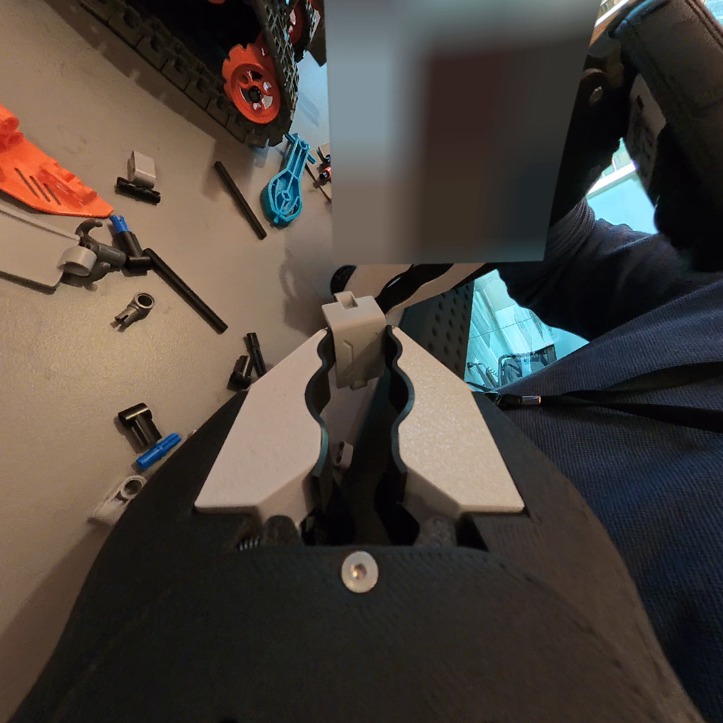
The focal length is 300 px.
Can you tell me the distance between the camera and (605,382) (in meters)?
0.258

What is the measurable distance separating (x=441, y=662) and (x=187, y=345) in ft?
0.467

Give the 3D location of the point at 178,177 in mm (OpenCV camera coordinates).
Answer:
(-96, -97, 160)

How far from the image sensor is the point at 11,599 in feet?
0.278

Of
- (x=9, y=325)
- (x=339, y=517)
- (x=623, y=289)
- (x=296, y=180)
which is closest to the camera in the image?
(x=9, y=325)

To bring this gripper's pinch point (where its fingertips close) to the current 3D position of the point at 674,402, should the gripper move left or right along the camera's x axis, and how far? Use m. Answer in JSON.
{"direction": "right", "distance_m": 0.231}

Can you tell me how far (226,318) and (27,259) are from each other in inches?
2.78

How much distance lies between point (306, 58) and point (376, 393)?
0.335 meters

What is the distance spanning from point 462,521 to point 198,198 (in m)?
0.193

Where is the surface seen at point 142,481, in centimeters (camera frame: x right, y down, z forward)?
(-7.8, 4.2, 10.8)

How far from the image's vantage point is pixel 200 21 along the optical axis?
7.14 inches

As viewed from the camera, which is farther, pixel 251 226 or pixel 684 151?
pixel 251 226

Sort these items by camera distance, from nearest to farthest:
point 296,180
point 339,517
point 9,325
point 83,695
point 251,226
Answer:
point 83,695
point 9,325
point 339,517
point 251,226
point 296,180

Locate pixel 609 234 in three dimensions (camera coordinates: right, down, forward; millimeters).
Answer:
(281, -144, 344)

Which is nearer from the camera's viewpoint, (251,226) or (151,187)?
(151,187)

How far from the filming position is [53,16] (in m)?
0.136

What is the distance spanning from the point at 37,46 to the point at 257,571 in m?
0.220

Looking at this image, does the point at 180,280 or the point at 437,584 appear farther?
the point at 180,280

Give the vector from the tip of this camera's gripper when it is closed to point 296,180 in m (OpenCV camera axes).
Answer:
(-0.046, -0.113, 0.063)

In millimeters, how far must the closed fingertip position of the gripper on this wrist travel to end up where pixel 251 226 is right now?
103

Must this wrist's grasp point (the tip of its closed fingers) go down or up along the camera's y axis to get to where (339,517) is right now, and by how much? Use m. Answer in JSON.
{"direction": "down", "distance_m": 0.099}

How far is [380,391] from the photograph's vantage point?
224 millimetres

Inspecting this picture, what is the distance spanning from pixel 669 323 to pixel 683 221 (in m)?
0.209

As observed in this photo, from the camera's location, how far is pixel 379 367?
0.480ft

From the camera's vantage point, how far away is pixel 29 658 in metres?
0.084

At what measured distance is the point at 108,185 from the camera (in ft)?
0.437

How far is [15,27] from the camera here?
0.407 ft
